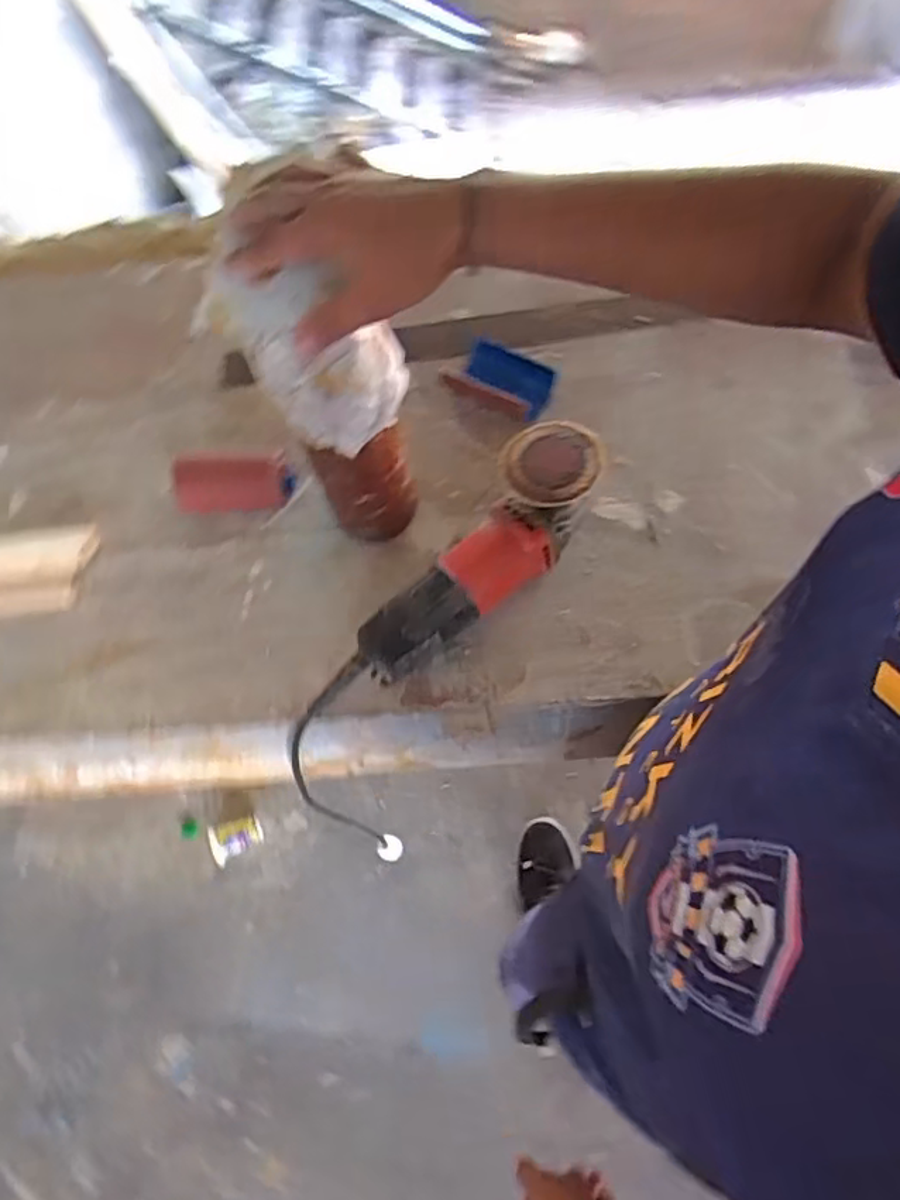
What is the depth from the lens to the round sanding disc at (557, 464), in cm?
68.6
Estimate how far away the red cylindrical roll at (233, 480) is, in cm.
81.3
